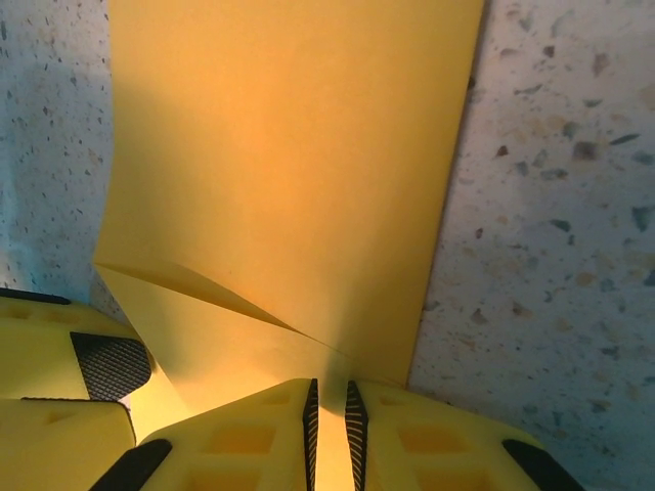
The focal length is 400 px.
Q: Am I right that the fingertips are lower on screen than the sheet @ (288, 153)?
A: yes
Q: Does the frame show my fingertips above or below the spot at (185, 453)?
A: above
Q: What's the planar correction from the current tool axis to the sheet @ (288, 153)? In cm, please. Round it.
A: left 1 cm, then up 5 cm
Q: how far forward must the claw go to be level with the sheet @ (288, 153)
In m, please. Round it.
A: roughly 0.02 m
